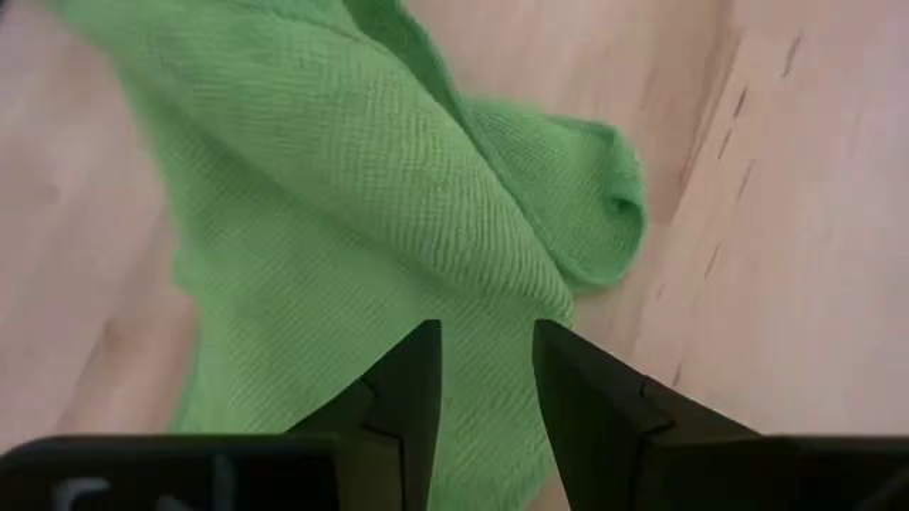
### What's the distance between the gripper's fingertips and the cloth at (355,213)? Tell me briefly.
My estimate: 61mm.

